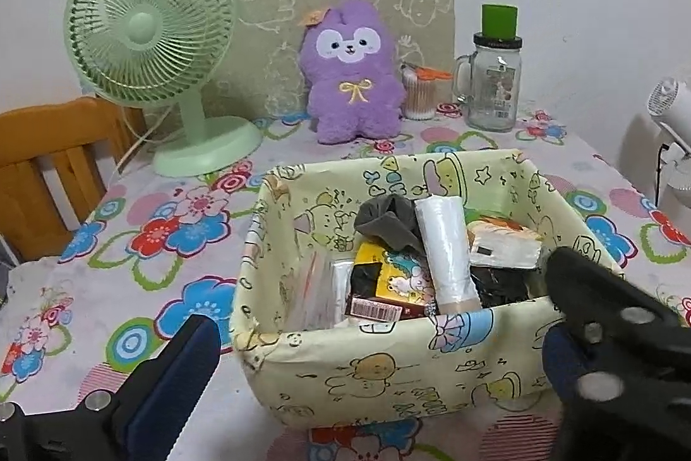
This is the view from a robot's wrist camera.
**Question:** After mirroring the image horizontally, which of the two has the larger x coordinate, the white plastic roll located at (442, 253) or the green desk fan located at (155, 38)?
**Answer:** the green desk fan

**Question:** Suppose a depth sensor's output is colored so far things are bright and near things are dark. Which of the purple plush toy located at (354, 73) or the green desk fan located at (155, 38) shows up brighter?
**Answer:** the purple plush toy

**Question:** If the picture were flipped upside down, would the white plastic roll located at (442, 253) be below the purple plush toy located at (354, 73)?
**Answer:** no

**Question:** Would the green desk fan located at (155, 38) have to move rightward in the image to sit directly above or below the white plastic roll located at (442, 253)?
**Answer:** yes

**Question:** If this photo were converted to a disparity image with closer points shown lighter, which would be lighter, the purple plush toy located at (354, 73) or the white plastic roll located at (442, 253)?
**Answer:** the white plastic roll

